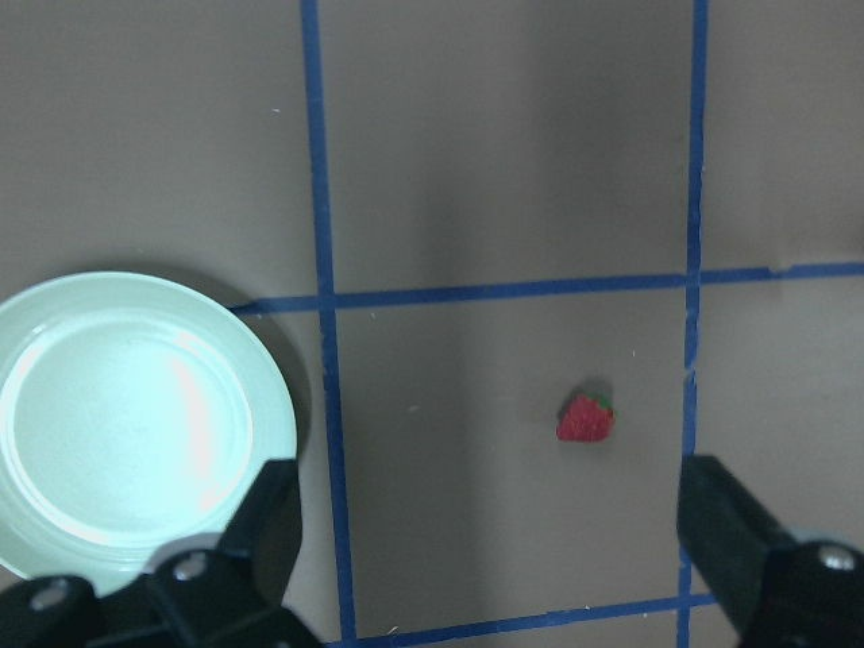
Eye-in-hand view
<question>The plate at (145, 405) sideways from the fingers: how far? Tell me briefly.</question>
<answer>Around 19.5 cm left.</answer>
<question>How far is the plate from me, looking through this camera? Answer in a sentence.</question>
<answer>I'd estimate 37.8 cm.</answer>
